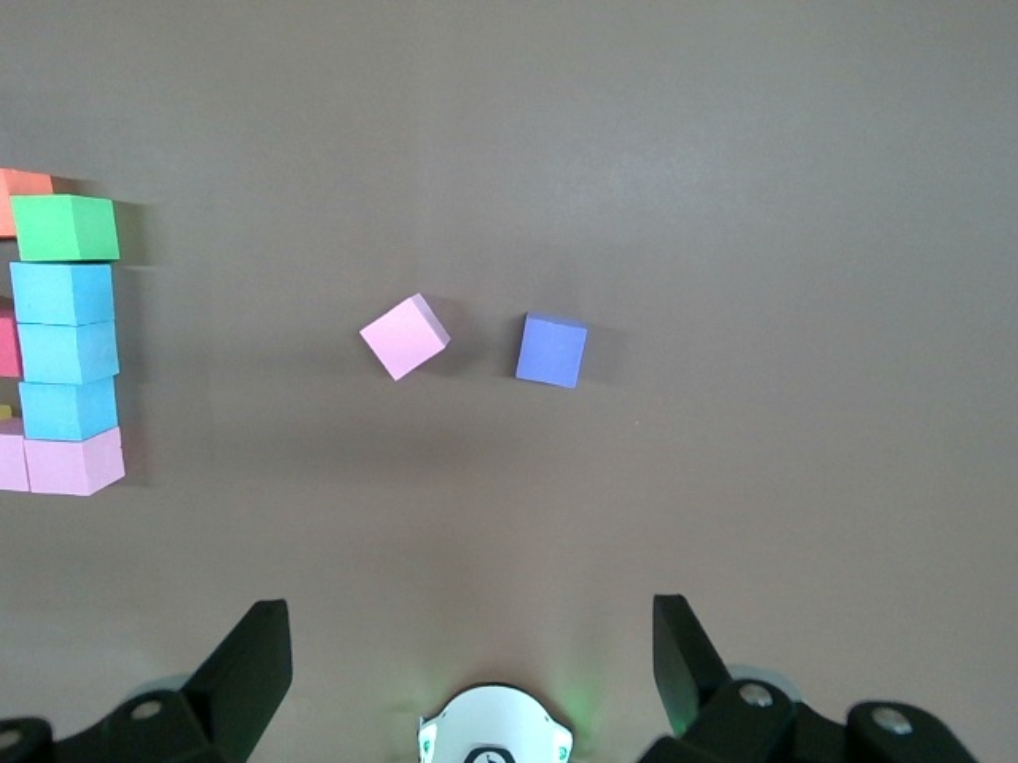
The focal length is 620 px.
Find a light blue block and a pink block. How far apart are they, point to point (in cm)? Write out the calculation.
Light blue block: at (58, 412), depth ~ 62.8 cm
Pink block: at (407, 334), depth ~ 59.5 cm
Offset across the image ~ 37.6 cm
Depth offset = 62.8 - 59.5 = 3.3 cm
Distance = sqrt(offset across the image**2 + depth offset**2) = sqrt(37.6**2 + 3.3**2) = 37.7 cm
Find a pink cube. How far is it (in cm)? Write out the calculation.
Pixel: (11, 433)
Edge pixels: (14, 418), (14, 490)
Size in the image = 490 - 418 = 72 px
Actual size ~ 7.7 cm
Depth = focal length * actual size / size in the image = 620 * 7.7 / 72 = 66.3 cm
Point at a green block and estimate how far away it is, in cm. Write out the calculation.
Pixel: (61, 226)
Edge pixels: (64, 194), (66, 261)
Size in the image = sqrt((66 - 64)**2 + (261 - 194)**2) = 67 px
Actual size ~ 6.3 cm
Depth = focal length * actual size / size in the image = 620 * 6.3 / 67 = 58.3 cm
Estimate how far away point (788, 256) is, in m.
0.626
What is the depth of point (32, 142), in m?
0.629
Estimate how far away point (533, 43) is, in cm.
59.2
